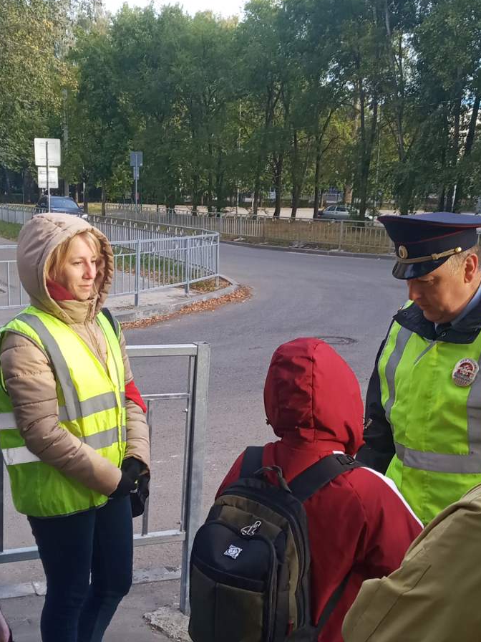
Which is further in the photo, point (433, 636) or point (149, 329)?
point (149, 329)

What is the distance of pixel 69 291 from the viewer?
3.03m

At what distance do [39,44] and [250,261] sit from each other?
31.6 feet

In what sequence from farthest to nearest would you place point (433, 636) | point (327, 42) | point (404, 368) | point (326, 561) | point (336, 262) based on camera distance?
point (327, 42), point (336, 262), point (404, 368), point (326, 561), point (433, 636)

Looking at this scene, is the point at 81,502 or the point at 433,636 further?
the point at 81,502

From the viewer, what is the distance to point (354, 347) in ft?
42.0

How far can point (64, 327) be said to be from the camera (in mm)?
3011

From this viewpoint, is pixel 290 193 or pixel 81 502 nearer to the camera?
pixel 81 502

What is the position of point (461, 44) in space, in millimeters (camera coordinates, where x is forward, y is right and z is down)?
(31733, 7895, -9806)

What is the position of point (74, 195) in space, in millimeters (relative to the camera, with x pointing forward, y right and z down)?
(76995, -14700, -10980)

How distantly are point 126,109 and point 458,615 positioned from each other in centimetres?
5547

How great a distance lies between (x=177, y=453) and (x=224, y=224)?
36.1 m

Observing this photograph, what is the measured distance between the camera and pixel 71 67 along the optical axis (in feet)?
102

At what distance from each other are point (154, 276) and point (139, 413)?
14.5 meters

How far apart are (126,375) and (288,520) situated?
1.43 meters

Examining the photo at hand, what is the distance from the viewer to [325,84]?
4211 centimetres

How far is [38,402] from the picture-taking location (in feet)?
9.41

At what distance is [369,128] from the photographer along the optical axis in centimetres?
4270

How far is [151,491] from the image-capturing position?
5.98 metres

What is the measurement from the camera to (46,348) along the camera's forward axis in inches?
115

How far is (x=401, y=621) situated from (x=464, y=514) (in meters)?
0.22

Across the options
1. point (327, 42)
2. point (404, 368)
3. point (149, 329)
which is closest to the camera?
point (404, 368)

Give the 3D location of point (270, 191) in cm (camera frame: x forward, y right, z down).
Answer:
(5504, 191, -809)
